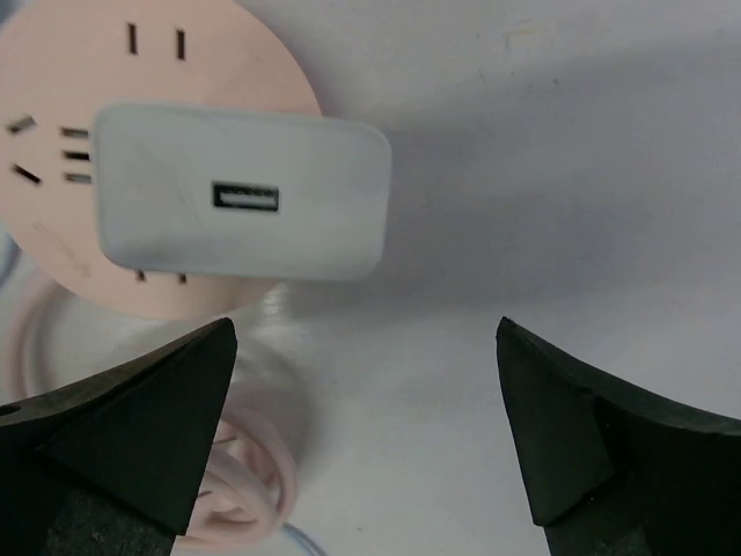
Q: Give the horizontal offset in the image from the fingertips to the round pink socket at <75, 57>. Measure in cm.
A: left by 7.9 cm
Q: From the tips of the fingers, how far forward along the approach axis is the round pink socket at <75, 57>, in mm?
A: 44 mm
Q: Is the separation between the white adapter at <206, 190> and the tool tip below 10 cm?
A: yes
